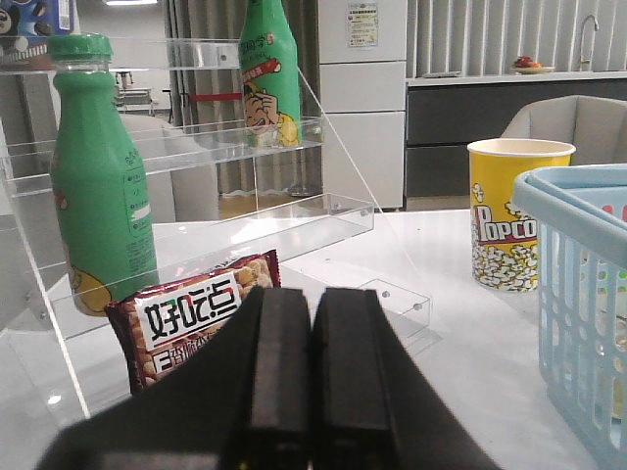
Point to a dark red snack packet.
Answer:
[191, 313]

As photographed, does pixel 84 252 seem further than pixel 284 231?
No

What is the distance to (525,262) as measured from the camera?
0.587m

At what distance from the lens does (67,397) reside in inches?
17.33

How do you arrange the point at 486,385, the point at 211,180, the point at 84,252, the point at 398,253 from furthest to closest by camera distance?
1. the point at 211,180
2. the point at 398,253
3. the point at 486,385
4. the point at 84,252

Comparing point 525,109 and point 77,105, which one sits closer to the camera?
point 77,105

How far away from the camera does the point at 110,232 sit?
356 mm

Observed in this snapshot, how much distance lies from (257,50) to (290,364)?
48.1 centimetres

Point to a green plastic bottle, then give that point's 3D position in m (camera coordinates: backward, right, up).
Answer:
(98, 187), at (-0.345, -0.154, 0.018)

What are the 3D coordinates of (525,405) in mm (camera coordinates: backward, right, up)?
(-406, 177, -161)

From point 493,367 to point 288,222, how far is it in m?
0.242

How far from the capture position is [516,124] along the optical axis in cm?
167.9

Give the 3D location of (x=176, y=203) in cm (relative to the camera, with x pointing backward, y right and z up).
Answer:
(-160.8, -45.9, 3.4)

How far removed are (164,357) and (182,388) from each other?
0.296 meters

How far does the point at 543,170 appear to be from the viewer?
0.408 m

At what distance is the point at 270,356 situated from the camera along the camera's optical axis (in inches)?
3.40

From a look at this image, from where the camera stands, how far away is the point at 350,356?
0.084 m

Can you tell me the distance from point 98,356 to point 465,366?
1.218 feet

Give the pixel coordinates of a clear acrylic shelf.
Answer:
(241, 136)

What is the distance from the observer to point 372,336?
0.302 ft
